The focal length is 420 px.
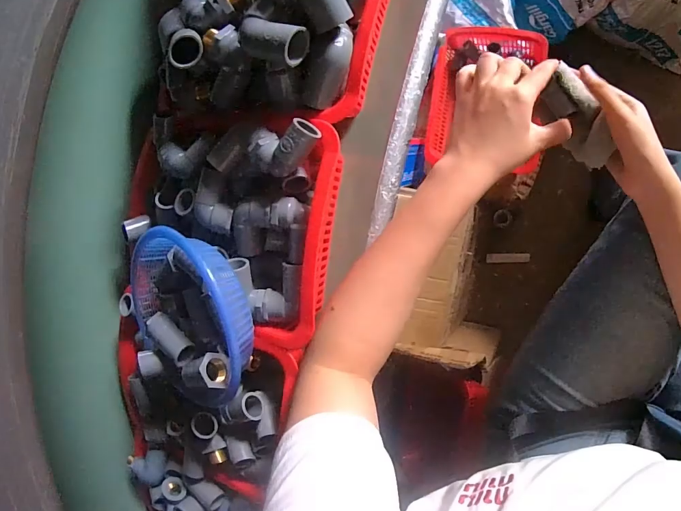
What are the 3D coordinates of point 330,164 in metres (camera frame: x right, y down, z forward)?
(-0.010, -0.076, 0.350)

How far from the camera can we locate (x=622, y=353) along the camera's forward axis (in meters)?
0.352

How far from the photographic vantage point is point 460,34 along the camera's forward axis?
72.1 cm

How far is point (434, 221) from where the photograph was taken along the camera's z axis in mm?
351

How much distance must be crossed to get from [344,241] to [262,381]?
0.176 metres

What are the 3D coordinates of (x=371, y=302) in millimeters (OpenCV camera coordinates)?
(26, 39, 352)

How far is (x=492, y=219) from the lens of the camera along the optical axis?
0.987 metres

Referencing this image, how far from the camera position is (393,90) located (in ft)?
1.280

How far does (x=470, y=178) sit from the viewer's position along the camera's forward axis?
34.6cm

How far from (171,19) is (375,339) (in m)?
0.418

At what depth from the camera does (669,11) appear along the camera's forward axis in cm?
61.0

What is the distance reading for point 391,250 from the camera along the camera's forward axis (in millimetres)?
354

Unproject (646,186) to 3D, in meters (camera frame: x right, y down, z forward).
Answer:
(0.266, -0.066, 0.298)

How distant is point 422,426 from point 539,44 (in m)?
0.790

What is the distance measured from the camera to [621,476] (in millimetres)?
227
